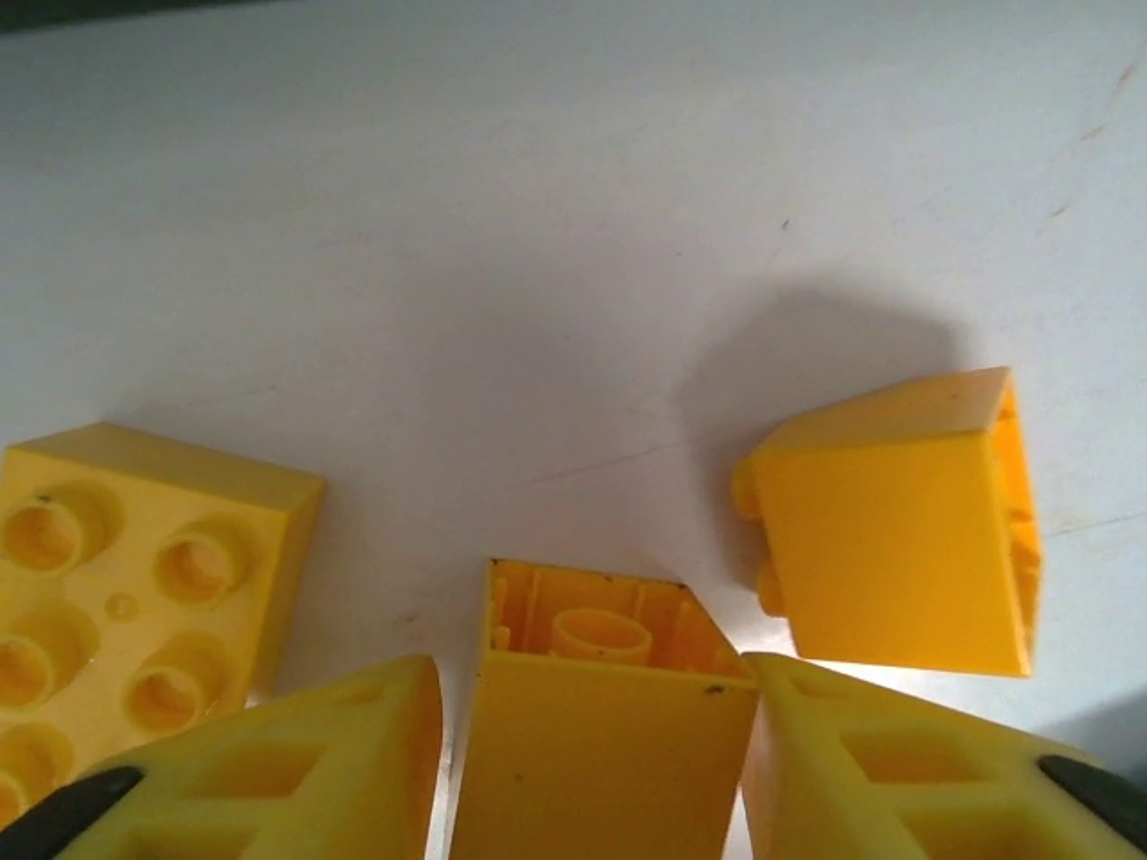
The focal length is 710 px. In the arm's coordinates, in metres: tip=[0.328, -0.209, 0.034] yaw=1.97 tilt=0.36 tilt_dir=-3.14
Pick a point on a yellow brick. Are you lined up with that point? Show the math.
Yellow brick: pixel (592, 771)
Going straight down, the gripper lands at: (586, 691)
Offset right in the image ≈ -0.002 m
Offset up in the image ≈ -0.001 m
Image right, in the arm's axes = (cos(yaw), sin(yaw)) = (cos(1.97), sin(1.97)) = (-0.389, 0.921)
Image up, in the arm's axes = (-sin(yaw), cos(yaw)) = (-0.921, -0.389)
Move = offset right · image right + offset up · image up = -0.002 · (-0.389, 0.921) + (-0.001) · (-0.921, -0.389) = (0.002, -0.001) m
Target = tip + move = (0.328, -0.209) + (0.002, -0.001) = (0.330, -0.210) m
Length of the move = √(0.002² + (-0.001)²) = 0.002 m
Lined up (within 0.02 m)? 0.002 < 0.02, so yes
